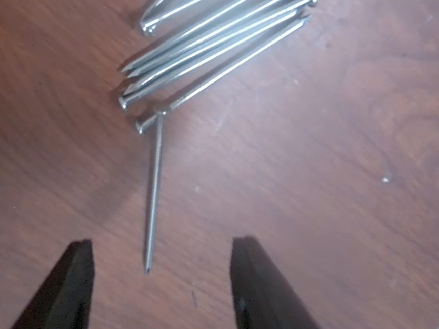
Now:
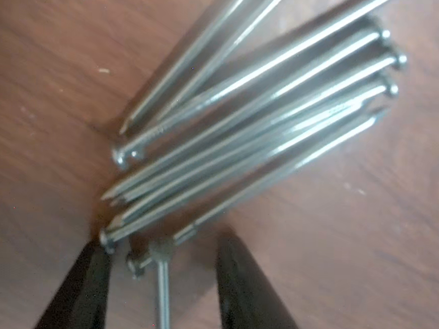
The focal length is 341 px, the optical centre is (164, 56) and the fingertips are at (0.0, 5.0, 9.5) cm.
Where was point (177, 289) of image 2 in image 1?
[166, 155]
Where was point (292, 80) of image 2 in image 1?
out of view
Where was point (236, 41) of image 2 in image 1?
out of view
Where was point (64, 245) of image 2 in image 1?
[88, 115]
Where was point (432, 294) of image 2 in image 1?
[343, 170]
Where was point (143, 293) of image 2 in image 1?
[142, 162]
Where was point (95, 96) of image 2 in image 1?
out of view
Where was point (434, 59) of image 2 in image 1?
out of view
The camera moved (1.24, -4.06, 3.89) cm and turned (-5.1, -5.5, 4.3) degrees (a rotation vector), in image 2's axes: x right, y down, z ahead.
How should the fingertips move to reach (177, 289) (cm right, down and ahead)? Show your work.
In image 1: (166, 155)
Lens distortion: small
Without the rotation = (166, 155) rotated by (5.1, 5.5, -4.3) degrees = (205, 122)
Parallax in y = 122 − 289 = -167 px
Pixels from centre = 122 − 56 = 66 px
Depth = (focal length × move down − pixels from centre × move ahead) ÷ parallax = (341 × (-4.06) − 66 × 3.89) ÷ (-167) = (-1384.46 − 256.74) ÷ (-167) = -1641.2 ÷ (-167) = 9.8 cm
Right of the camera ≈ 0.4 cm
Down from the camera ≈ 6.3 cm
From the fingertips = (right, down, depth) − fingertips = (0.4, 6.3, 9.8) − (0.0, 5.0, 9.5) = (0.4, 1.3, 0.3) cm
If I closed now, would that point be between the fingertips? maybe
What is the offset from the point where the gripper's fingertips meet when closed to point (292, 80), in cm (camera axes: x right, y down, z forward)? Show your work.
In image 1: out of view, so can't triangulate
Depth ≈ 7.9 cm
Right of the camera = (x − centre x) × depth ÷ focal length = (292 − 164) × 7.9 ÷ 341 = 3.0 cm
Down from the camera = (y − centre y) × depth ÷ focal length = (80 − 56) × 7.9 ÷ 341 = 0.6 cm
From the fingertips = (right, down, depth) − fingertips = (3.0, 0.6, 7.9) − (0.0, 5.0, 9.5) = (3.0, -4.4, -1.6) cm
If I closed now, would that point be between the fingertips? no
